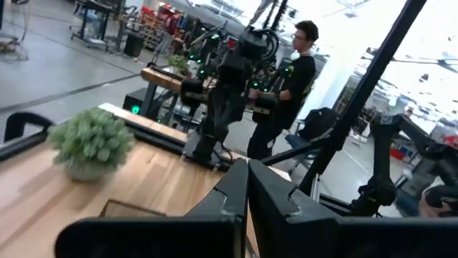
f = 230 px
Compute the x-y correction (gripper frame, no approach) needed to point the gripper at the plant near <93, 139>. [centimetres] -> left by 26.7, down by 10.6
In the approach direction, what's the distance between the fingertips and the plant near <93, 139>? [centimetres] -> 30.1
